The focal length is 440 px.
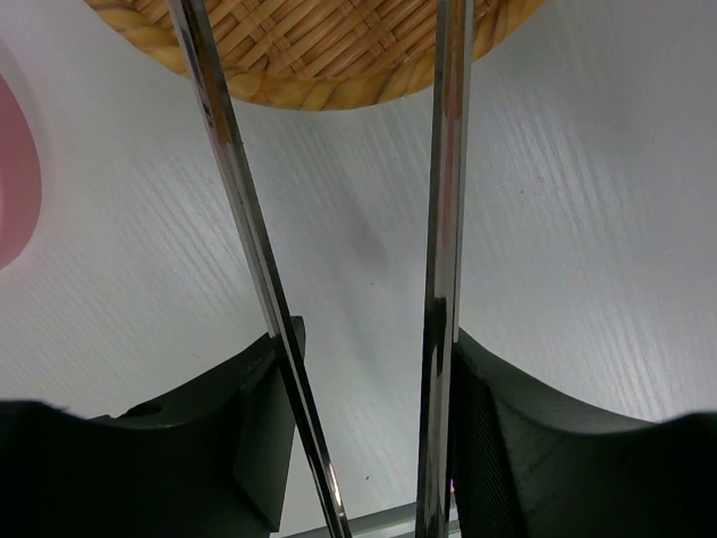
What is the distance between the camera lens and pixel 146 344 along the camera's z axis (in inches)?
8.10

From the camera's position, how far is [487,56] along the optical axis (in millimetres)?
149

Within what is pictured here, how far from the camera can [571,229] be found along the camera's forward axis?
173 mm

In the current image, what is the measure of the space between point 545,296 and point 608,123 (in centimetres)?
7.1

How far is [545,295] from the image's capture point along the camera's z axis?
18.6 cm

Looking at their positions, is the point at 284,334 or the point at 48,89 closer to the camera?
the point at 284,334

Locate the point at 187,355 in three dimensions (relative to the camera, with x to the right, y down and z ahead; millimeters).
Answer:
(-80, 41, 207)

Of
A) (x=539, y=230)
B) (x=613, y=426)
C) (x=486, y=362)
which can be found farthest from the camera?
(x=539, y=230)

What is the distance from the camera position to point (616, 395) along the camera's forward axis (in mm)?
206

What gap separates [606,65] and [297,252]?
131 mm

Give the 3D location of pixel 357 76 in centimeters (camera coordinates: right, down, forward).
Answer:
(0.0, -5.9, 13.7)

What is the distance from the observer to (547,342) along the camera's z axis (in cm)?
19.5

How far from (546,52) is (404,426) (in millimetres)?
172

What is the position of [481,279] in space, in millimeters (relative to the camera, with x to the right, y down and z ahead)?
(51, 4, 184)

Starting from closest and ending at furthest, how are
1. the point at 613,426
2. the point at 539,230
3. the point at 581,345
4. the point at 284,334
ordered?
the point at 613,426 < the point at 284,334 < the point at 539,230 < the point at 581,345

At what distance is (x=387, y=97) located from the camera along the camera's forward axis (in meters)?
0.136

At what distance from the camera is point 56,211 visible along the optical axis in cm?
18.0

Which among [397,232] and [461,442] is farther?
[397,232]

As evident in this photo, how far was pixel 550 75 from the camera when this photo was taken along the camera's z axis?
151mm

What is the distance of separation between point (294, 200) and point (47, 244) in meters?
0.109

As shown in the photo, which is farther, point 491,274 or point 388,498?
point 388,498

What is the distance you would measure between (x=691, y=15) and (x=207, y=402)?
0.183 metres

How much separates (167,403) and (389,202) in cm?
11.6
